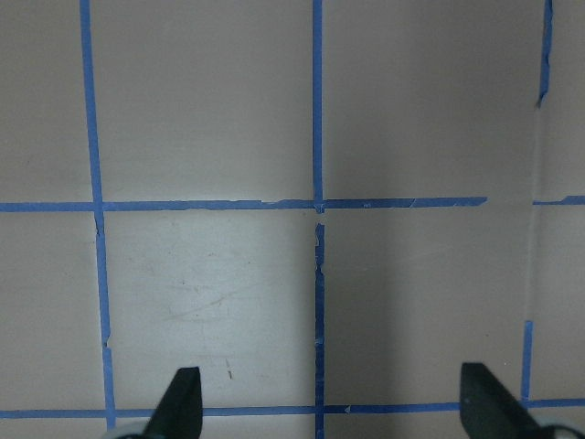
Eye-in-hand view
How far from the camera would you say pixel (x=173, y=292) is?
The camera is 47.4 centimeters from pixel (x=173, y=292).
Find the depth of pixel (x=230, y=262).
The camera is 47.2 centimeters from pixel (x=230, y=262).
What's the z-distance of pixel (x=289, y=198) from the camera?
Somewhere near 46.5 centimeters.
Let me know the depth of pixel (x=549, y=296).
The depth is 48.4 centimeters.
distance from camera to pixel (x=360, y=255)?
Maybe 47.4 centimeters.
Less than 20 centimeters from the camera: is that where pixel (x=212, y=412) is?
no
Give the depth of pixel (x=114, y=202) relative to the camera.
About 46.2 centimeters.
